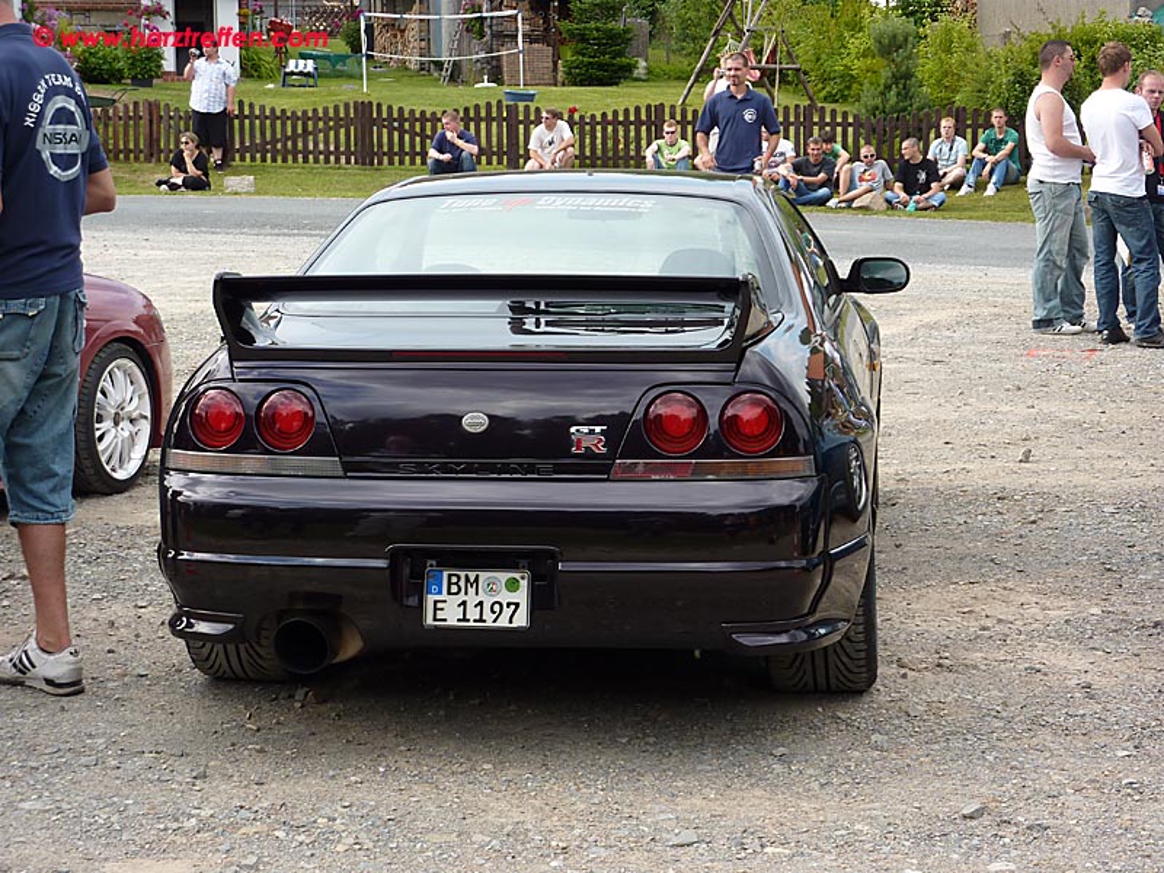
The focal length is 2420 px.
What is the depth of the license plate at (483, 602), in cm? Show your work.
Opposite edges: (424, 596), (530, 599)
True size ≈ 24.1 cm
Apparent size = sqrt((530 - 424)^2 + (599 - 596)^2) = 106 px
Depth = focal length * true size / apparent size = 2420 * 24.1 / 106 = 550.2 cm
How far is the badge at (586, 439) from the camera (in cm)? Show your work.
Opposite edges: (570, 439), (606, 439)
True size ≈ 8.1 cm
Apparent size = 606 - 570 = 36 px
Depth = focal length * true size / apparent size = 2420 * 8.1 / 36 = 544.5 cm
